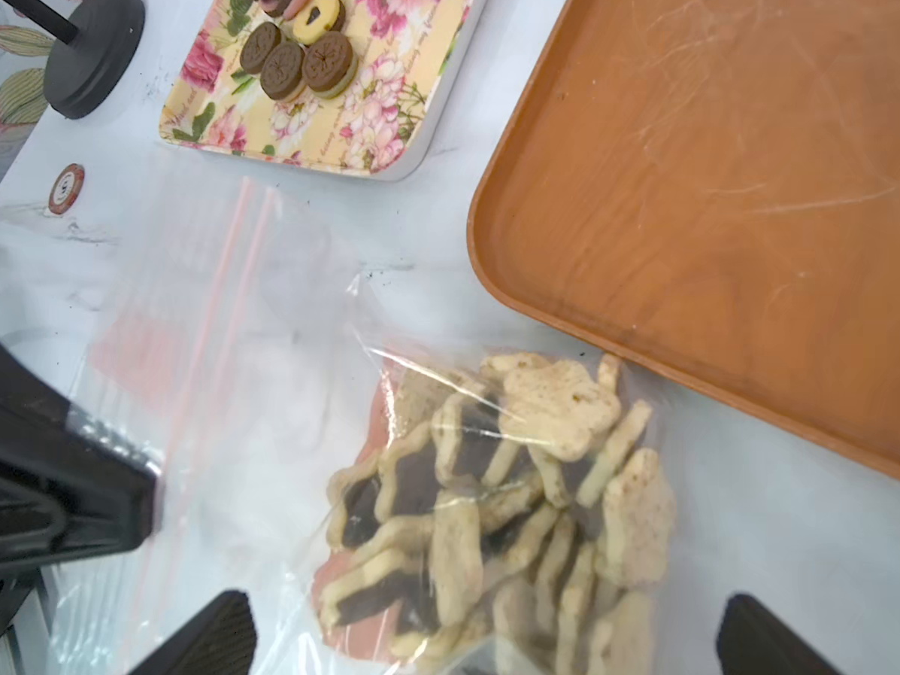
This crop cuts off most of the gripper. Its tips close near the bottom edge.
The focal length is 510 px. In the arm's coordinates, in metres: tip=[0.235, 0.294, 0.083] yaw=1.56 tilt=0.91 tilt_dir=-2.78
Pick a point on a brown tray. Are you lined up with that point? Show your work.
Brown tray: pixel (856, 178)
Spot straight below the gripper: (517, 622)
Error right in the picture ≈ 0.090 m
Error up in the picture ≈ 0.106 m
Picture right, in the arm's axes = (cos(yaw), sin(yaw)) = (cos(1.56), sin(1.56)) = (0.011, 1.000)
Picture up, in the arm's axes = (-sin(yaw), cos(yaw)) = (-1.000, 0.011)
Move = error right × picture right + error up × picture up = 0.090 × (0.011, 1.000) + 0.106 × (-1.000, 0.011) = (-0.105, 0.091) m
Target = tip + move = (0.235, 0.294) + (-0.105, 0.091) = (0.130, 0.385) m
Length of the move = √((-0.105)² + 0.091²) = 0.139 m
Lined up (within 0.02 m)? 0.139 ≥ 0.02, so no
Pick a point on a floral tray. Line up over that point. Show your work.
Floral tray: pixel (364, 134)
Spot straight below the gripper: (517, 622)
Error right in the picture ≈ -0.093 m
Error up in the picture ≈ 0.189 m
Picture right, in the arm's axes = (cos(yaw), sin(yaw)) = (cos(1.56), sin(1.56)) = (0.011, 1.000)
Picture up, in the arm's axes = (-sin(yaw), cos(yaw)) = (-1.000, 0.011)
Move = error right × picture right + error up × picture up = -0.093 × (0.011, 1.000) + 0.189 × (-1.000, 0.011) = (-0.190, -0.091) m
Target = tip + move = (0.235, 0.294) + (-0.190, -0.091) = (0.045, 0.203) m
Length of the move = √((-0.190)² + (-0.091)²) = 0.211 m
Lined up to begin with (within 0.02 m)? 0.211 ≥ 0.02, so no
